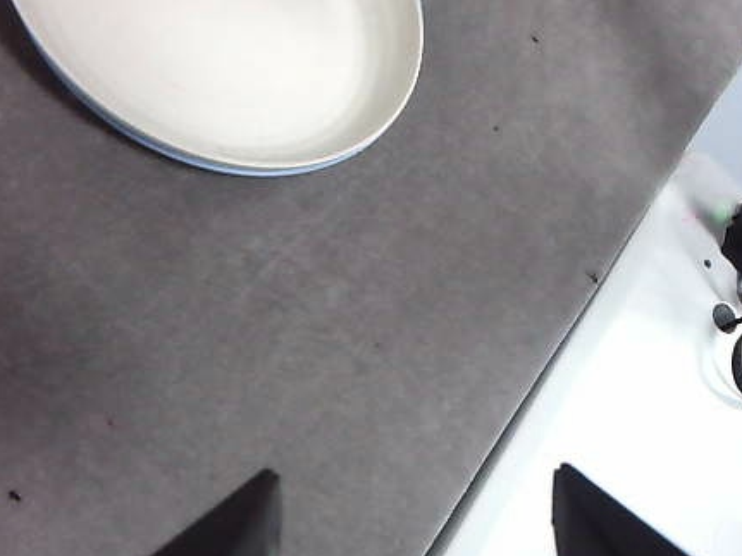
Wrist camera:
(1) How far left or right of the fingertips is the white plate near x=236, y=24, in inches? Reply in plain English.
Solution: Best guess: 3.7 inches left.
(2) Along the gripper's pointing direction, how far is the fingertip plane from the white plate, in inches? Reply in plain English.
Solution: Looks like 12.7 inches.
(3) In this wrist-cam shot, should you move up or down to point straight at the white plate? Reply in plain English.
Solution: That's a move up.
